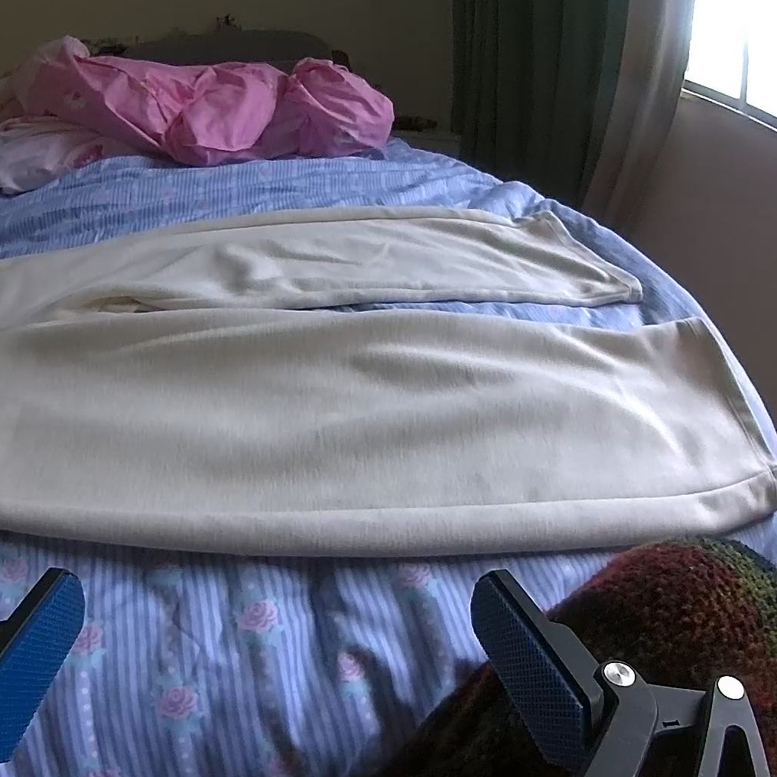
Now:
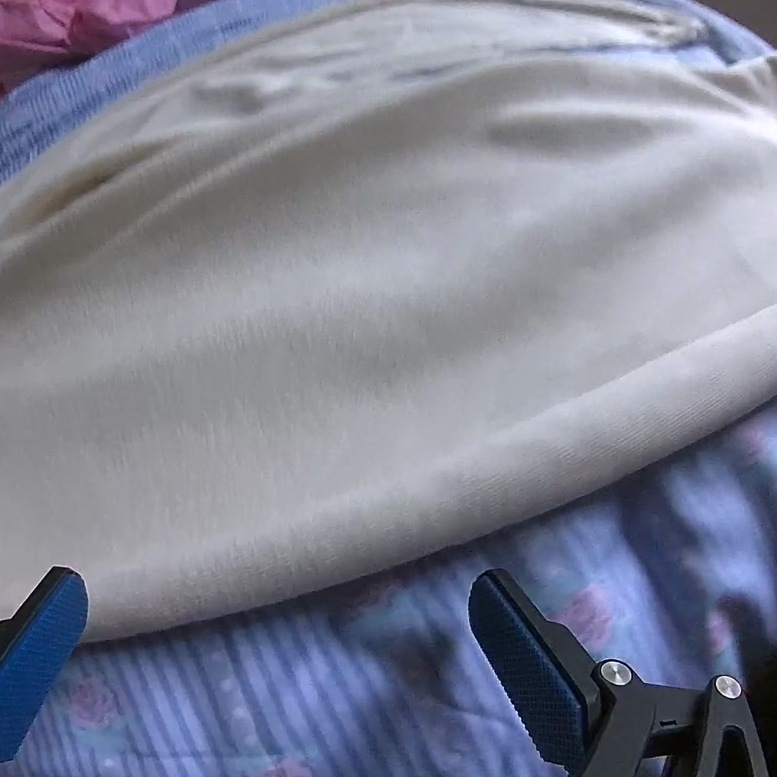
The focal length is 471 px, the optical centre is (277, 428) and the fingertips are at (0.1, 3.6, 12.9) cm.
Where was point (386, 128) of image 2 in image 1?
[290, 342]
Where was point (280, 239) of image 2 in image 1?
[203, 387]
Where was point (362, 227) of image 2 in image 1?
[247, 396]
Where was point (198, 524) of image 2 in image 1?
[104, 504]
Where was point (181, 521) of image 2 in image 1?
[96, 500]
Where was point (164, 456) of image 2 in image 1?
[101, 470]
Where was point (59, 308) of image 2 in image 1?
[78, 373]
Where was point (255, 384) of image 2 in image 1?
[156, 455]
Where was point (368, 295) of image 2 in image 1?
[226, 434]
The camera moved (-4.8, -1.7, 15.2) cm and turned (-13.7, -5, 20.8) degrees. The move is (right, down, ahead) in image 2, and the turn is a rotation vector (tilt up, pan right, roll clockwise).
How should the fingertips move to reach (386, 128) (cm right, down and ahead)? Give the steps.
In image 1: (290, 342)
Lens distortion: too large to triangulate
Estimated depth: about 17.1 cm
Right of the camera: about 4.7 cm
Down from the camera: about -13.1 cm
Offset = (right, down, depth) - fingertips = (4.7, -13.1, 17.1) - (0.1, 3.6, 12.9) = (4.6, -16.7, 4.2) cm
Would closing now pinch that exact spot? no
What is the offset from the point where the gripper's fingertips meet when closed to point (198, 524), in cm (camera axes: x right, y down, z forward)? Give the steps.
In image 1: (104, 504)
Lens distortion: too large to triangulate
Estimated depth: about 13.6 cm
Right of the camera = (x - centre x) * depth / focal length = (198 - 277) * 13.6 / 471 = -2.3 cm
Down from the camera = (y - centre y) * depth / focal length = (524 - 428) * 13.6 / 471 = 2.8 cm
Offset = (right, down, depth) - fingertips = (-2.3, 2.8, 13.6) - (0.1, 3.6, 12.9) = (-2.4, -0.8, 0.7) cm
Would closing now pinch that exact spot? maybe
